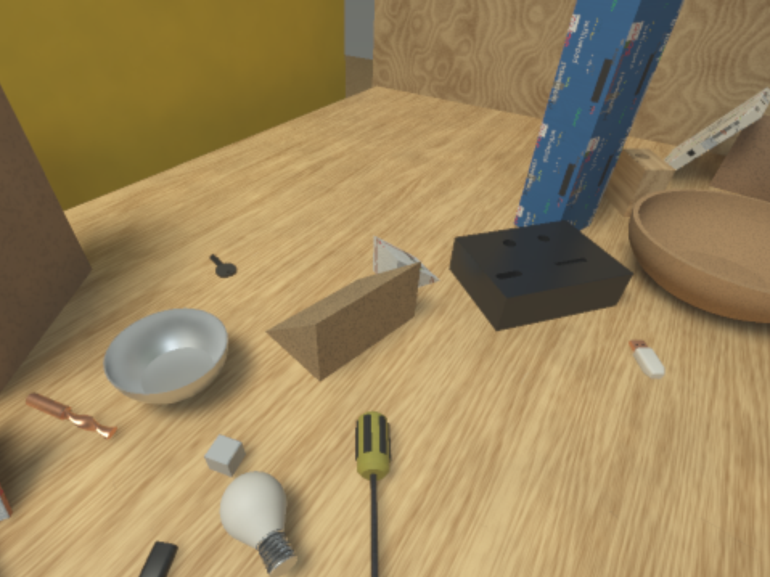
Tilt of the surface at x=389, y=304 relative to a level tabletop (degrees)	90°
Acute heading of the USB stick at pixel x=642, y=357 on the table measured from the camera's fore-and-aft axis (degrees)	3°
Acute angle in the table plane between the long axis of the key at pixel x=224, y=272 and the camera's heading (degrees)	44°
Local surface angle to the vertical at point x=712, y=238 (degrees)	50°
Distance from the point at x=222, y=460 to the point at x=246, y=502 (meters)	0.047 metres
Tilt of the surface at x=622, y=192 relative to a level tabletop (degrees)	90°
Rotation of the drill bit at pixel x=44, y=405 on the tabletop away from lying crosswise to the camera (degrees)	19°
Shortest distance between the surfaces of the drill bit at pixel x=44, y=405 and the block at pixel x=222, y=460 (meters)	0.077 metres
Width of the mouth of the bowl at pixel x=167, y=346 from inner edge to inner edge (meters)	0.084 metres
